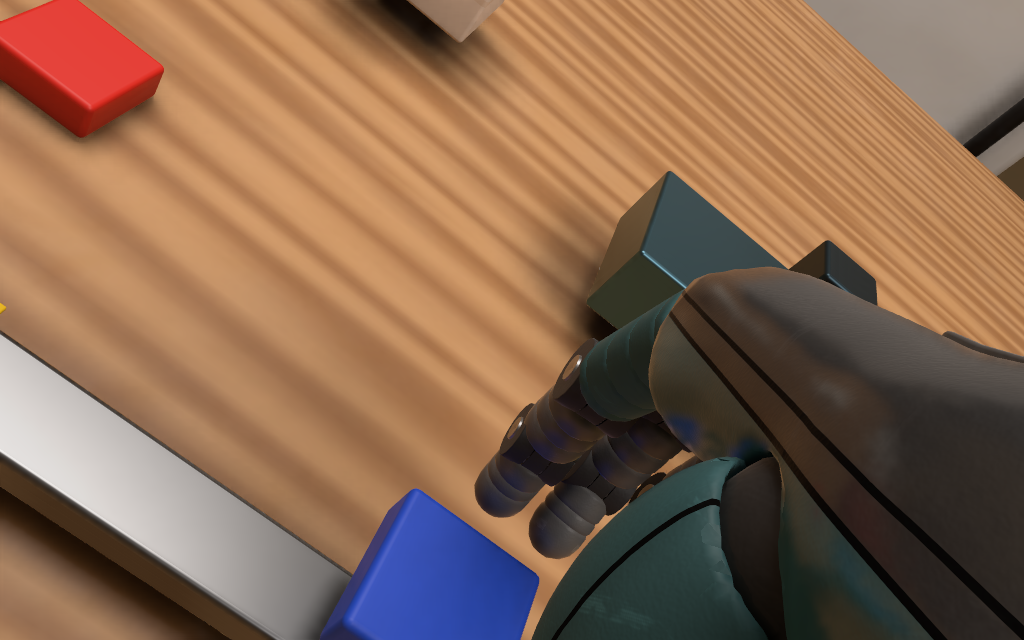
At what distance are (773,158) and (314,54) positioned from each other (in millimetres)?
353

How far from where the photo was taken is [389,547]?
18.2 cm

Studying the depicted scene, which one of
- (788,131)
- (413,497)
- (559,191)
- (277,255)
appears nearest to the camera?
(413,497)

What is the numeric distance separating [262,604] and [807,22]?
0.84 meters

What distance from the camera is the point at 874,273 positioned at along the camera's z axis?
578mm

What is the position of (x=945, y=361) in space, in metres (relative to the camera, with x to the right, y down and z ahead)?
(0.042, 0.004, 0.082)

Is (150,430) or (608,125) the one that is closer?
(150,430)

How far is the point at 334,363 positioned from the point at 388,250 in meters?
0.06

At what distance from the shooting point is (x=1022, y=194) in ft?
8.46

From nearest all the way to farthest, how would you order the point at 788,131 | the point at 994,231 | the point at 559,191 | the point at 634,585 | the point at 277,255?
the point at 634,585, the point at 277,255, the point at 559,191, the point at 788,131, the point at 994,231

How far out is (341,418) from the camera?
0.854ft

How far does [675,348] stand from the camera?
4.88 inches

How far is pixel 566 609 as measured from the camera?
9.5cm

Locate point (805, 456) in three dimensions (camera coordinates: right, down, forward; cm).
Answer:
(2.8, 1.3, 8.1)

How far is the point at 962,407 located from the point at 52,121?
27.0 centimetres

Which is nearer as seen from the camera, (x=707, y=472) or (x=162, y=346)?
(x=707, y=472)

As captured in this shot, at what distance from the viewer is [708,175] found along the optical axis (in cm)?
51.5

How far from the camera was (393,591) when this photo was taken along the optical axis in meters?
0.18

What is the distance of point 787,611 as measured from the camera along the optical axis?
0.253ft

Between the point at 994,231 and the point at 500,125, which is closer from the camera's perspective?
the point at 500,125

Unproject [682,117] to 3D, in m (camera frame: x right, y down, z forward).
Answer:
(0.108, -0.129, 0.543)

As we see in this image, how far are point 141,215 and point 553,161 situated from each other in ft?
0.70
